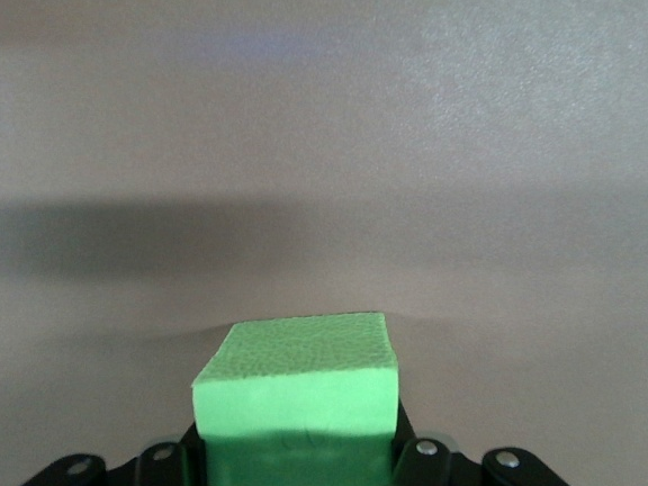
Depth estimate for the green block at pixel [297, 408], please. 11.4 cm
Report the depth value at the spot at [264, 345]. 13.9 cm
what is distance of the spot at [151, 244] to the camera 16.5 cm
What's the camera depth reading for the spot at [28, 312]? 17.2 cm
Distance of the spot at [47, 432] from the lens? 18.3 cm
